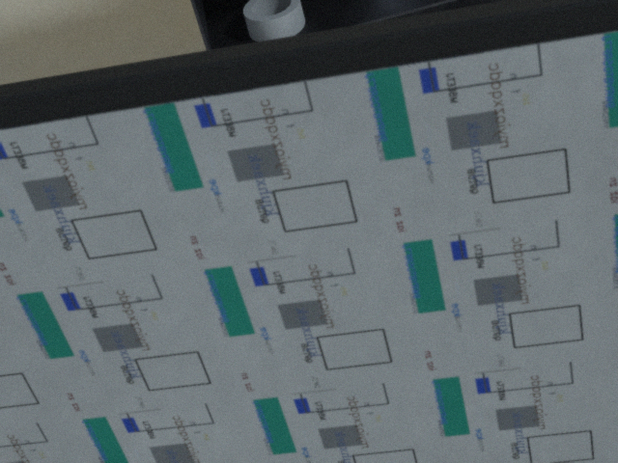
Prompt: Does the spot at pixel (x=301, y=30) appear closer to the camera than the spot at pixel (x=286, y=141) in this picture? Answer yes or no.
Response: no

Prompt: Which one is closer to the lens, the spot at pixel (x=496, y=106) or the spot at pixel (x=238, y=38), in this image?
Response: the spot at pixel (x=496, y=106)

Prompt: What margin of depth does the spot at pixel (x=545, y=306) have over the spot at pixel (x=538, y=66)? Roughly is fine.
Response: 5 cm

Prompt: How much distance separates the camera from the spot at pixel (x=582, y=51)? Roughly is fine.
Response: 28 cm

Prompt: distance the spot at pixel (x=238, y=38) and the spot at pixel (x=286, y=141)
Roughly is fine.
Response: 194 cm

